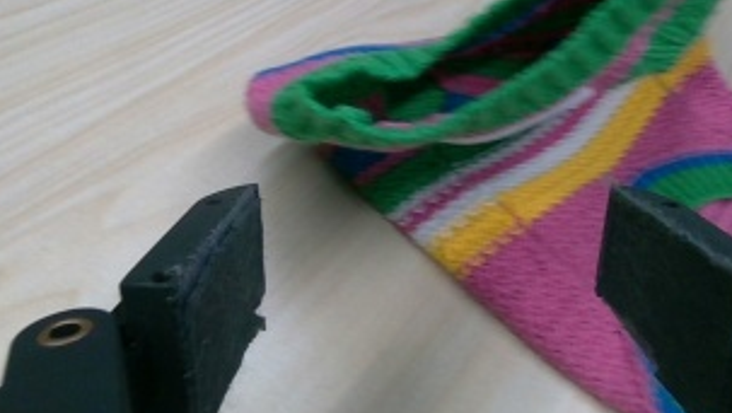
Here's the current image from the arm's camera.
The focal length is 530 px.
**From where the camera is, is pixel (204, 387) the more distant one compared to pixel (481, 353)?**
No

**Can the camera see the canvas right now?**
No

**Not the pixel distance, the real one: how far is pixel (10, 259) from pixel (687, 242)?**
Close to 6.9 inches.

